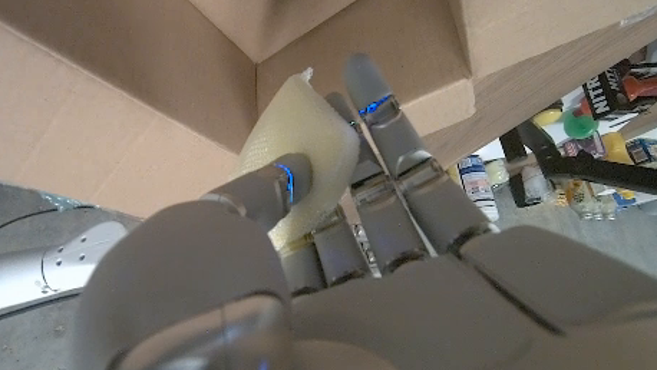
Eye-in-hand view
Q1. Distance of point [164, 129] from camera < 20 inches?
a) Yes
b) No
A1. a) Yes

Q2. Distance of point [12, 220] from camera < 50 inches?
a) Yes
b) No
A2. a) Yes

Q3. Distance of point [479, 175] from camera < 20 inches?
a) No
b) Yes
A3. a) No

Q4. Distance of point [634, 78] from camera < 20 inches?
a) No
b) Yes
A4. a) No

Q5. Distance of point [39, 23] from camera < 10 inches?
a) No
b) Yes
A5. b) Yes

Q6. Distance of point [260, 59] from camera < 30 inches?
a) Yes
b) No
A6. a) Yes

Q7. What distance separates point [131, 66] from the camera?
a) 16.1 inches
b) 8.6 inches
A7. b) 8.6 inches

